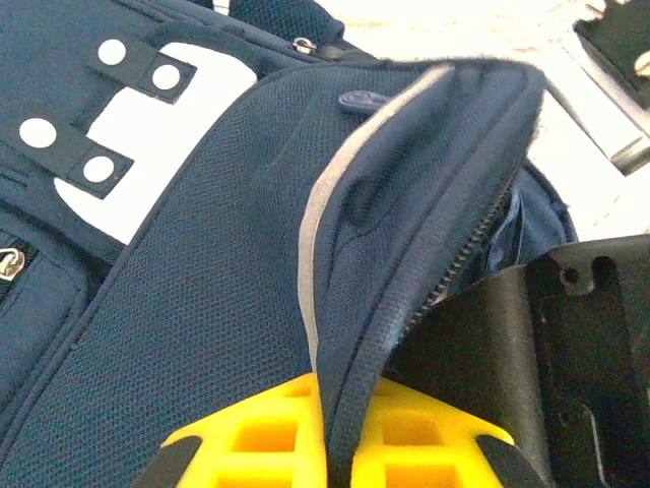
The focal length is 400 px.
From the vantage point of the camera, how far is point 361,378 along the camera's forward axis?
6.2cm

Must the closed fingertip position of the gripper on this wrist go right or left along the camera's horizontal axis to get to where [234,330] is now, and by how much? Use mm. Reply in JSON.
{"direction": "left", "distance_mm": 30}

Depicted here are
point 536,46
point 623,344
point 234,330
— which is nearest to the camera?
point 623,344

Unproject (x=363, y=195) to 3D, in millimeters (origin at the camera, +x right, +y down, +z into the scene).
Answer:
(7, -10, 85)

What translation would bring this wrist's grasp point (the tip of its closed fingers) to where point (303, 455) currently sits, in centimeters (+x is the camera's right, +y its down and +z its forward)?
(-0.5, -0.4, -3.5)

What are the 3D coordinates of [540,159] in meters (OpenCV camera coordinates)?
(0.180, -0.073, 0.337)

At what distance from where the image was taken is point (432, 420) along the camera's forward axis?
0.07m

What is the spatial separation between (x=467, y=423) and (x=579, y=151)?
14.28 inches

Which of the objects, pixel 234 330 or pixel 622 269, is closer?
pixel 622 269

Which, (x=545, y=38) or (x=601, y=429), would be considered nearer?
(x=601, y=429)

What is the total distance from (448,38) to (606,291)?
36.3 centimetres

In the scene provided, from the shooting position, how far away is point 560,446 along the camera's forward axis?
0.07 meters

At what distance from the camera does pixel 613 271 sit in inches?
2.50

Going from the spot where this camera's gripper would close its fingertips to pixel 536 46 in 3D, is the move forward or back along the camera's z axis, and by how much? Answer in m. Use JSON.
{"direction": "forward", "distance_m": 0.290}

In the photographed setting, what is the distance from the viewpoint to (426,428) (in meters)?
0.07

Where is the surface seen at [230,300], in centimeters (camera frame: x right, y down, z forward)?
(-3.1, 1.7, 12.5)

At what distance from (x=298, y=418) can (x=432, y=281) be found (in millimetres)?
33

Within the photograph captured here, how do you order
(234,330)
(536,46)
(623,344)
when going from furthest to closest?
(536,46), (234,330), (623,344)

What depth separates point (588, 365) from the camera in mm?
68

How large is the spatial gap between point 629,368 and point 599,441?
14 millimetres

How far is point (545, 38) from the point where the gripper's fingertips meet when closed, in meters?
0.44

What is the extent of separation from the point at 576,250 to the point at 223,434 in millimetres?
66

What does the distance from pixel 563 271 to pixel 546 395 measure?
2.4cm

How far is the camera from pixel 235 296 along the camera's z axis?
125mm

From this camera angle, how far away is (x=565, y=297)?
0.230ft

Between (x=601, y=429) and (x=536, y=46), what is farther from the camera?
(x=536, y=46)

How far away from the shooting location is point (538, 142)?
34.4cm
